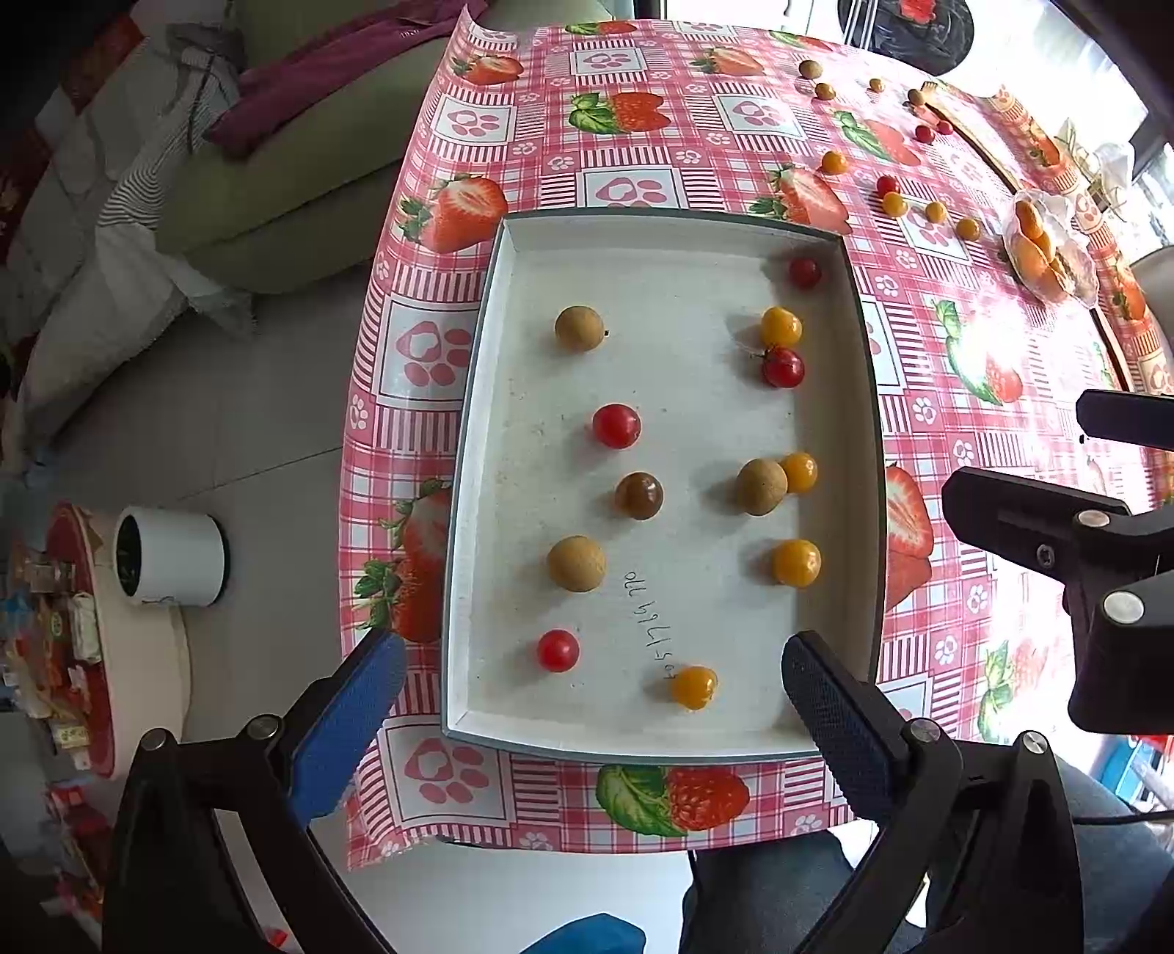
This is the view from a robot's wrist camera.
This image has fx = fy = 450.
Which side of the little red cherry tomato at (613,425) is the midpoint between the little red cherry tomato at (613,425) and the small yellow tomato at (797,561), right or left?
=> right
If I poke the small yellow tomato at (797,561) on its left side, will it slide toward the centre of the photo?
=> no
